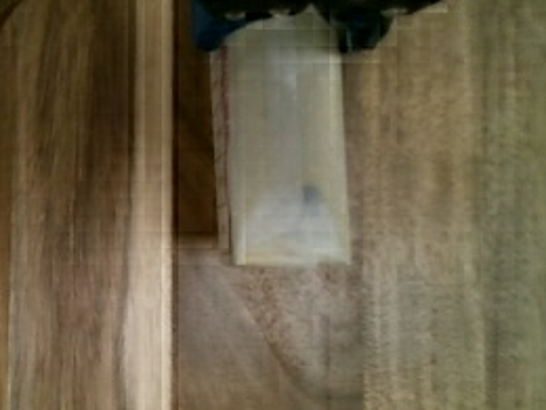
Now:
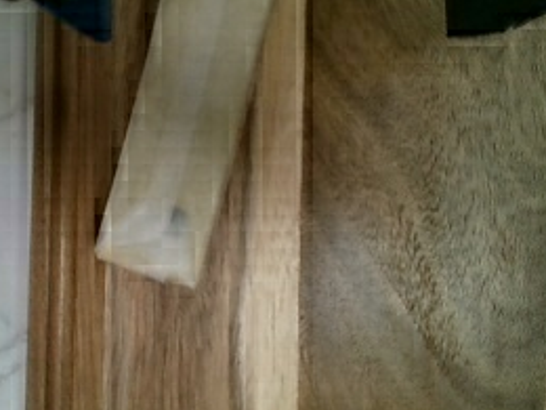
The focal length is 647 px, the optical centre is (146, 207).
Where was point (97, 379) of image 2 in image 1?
[2, 389]
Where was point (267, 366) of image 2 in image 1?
[146, 372]
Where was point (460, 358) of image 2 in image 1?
[298, 360]
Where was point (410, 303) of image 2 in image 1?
[257, 316]
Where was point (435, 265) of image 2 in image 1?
[276, 285]
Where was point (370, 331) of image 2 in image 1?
[228, 340]
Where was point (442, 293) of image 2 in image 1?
[281, 307]
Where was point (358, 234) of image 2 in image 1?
[216, 261]
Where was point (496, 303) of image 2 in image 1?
[324, 315]
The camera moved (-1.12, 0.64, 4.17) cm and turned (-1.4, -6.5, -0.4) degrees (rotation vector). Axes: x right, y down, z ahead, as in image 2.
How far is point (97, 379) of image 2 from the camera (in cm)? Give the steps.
Match in image 1: (2, 389)
Lens distortion: small
With the camera's turn undone = (2, 389) rotated by (1.4, 6.5, 0.4) degrees = (77, 368)
Shift in x = 77 − 97 = -20 px
Pixels from centre = 77 − 146 = -69 px
Depth = (focal length × move right − pixels from centre × move ahead) / shift = (647 × (-1.12) − (-69) × 4.17) / (-20) = (-724.64 − (-287.73)) / (-20) = -436.91 / (-20) = 21.8 cm
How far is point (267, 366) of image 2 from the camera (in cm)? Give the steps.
Match in image 1: (146, 372)
Lens distortion: small
With the camera's turn undone = (146, 372) rotated by (1.4, 6.5, 0.4) degrees = (218, 356)
Shift in x = 218 − 267 = -49 px
Pixels from centre = 218 − 146 = 72 px
Depth = (focal length × move right − pixels from centre × move ahead) / shift = (647 × (-1.12) − 72 × 4.17) / (-49) = (-724.64 − 300.24) / (-49) = -1024.88 / (-49) = 20.9 cm
